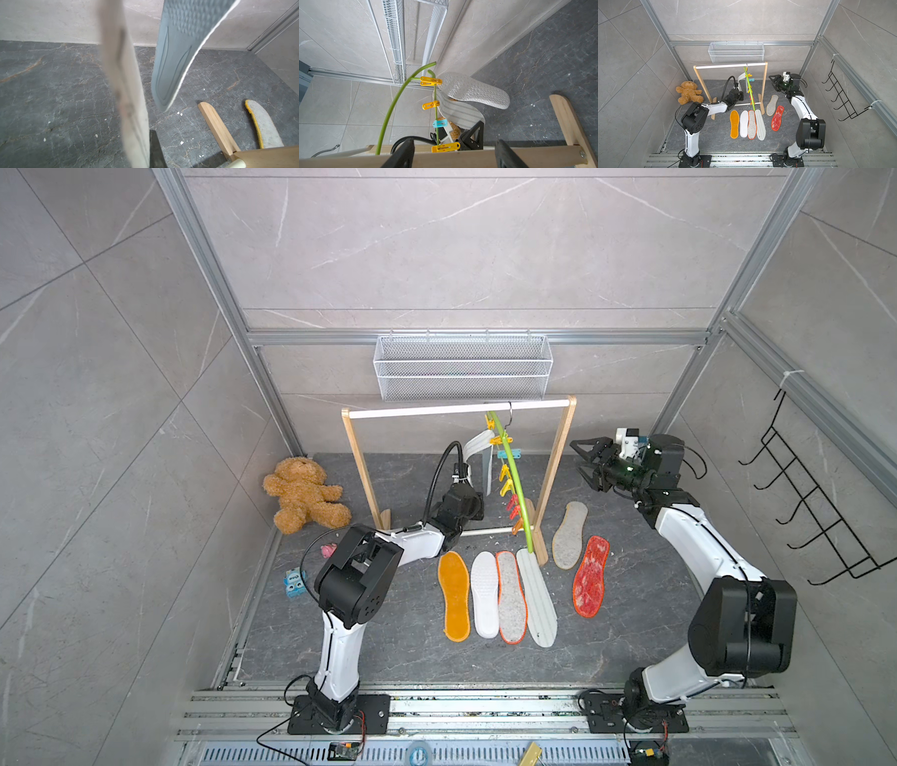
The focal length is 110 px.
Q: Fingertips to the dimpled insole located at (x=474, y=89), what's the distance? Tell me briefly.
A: The fingertips are 233 millimeters from the dimpled insole located at (x=474, y=89).
